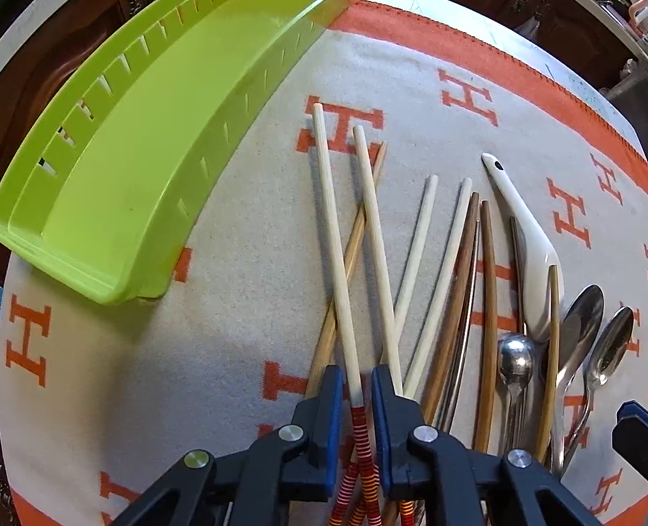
### From where this photo was taken, how far away is the lime-green slotted tray at column 120, row 171, in m?
Maybe 0.138 meters.

### From where this photo was taken, how far away is the white ceramic spoon at column 532, row 255, in m?
The camera is 0.138 meters from the white ceramic spoon at column 532, row 255.

### closer one? the spot at column 248, row 470 / the spot at column 273, row 167
Going with the spot at column 248, row 470.

### Straight-line distance, the lime-green slotted tray at column 120, row 171 to the spot at column 398, row 220, in m?
I get 0.155 meters.

### camera to the spot at column 100, row 335 distance pls
Give it in m.
Somewhere near 0.118 meters.

### How far from the camera would you say the spot at column 245, row 132 is, in m?
About 0.152 meters from the camera.

